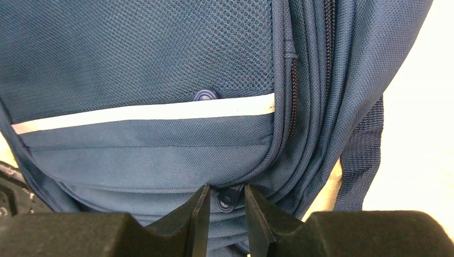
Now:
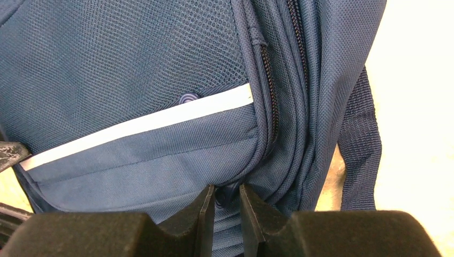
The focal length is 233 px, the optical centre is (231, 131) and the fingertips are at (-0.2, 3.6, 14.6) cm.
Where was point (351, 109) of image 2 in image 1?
[361, 125]
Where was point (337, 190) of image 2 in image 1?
[330, 194]
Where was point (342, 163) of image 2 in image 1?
[341, 171]
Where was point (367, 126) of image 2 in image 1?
[371, 142]
